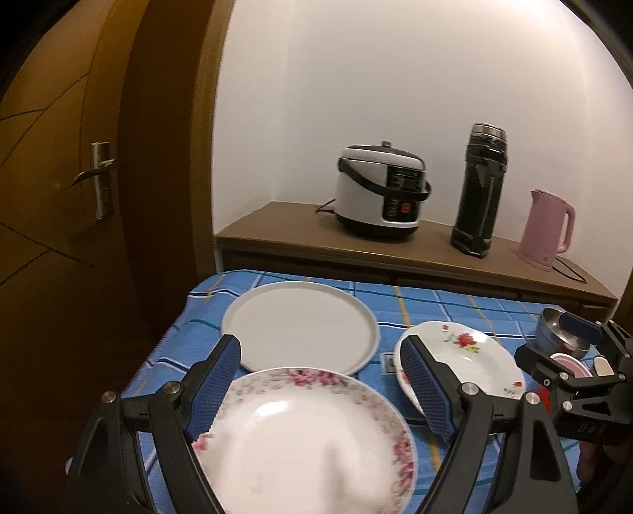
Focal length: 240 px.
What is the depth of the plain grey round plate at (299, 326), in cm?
30.6
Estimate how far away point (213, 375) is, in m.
0.080
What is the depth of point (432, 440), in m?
0.164
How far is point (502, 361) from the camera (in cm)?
22.9
